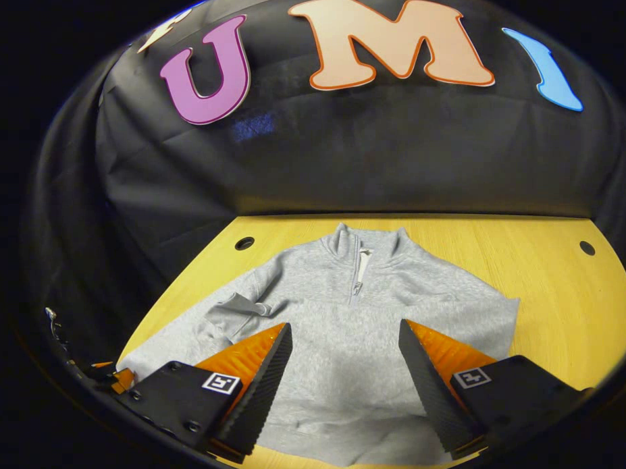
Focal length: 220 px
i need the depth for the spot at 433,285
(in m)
0.272 metres.
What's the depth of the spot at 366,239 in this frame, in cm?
42.5 centimetres.
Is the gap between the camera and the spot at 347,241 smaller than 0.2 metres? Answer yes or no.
No.
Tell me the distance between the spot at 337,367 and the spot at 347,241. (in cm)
27.5 centimetres.
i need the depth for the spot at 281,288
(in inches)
15.1 inches.
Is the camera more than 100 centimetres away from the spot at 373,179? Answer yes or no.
No.
